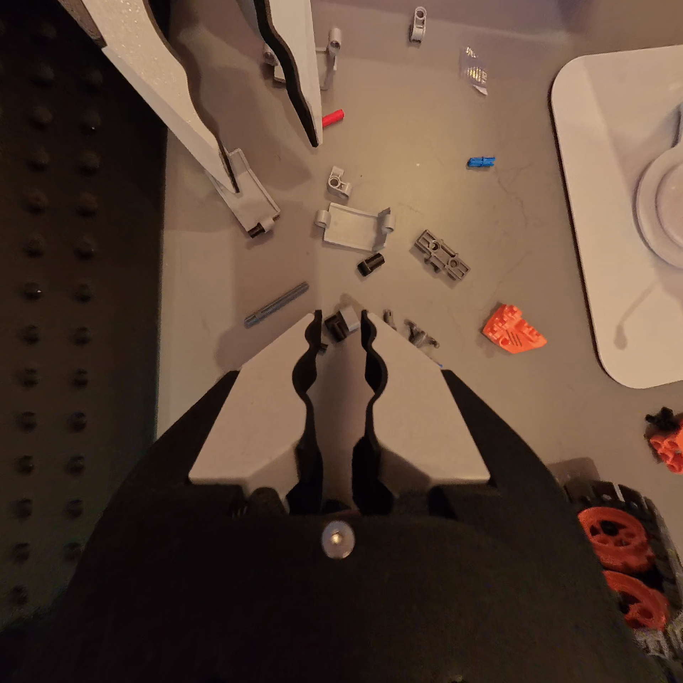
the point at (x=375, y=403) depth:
8.2 cm
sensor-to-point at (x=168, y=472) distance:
6.3 cm
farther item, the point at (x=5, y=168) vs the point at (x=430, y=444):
the point at (x=5, y=168)
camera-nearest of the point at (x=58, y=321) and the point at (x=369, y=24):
the point at (x=58, y=321)
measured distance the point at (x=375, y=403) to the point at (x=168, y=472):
5.3 cm
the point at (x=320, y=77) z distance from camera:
17.9 cm
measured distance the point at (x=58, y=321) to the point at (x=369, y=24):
25.4 cm
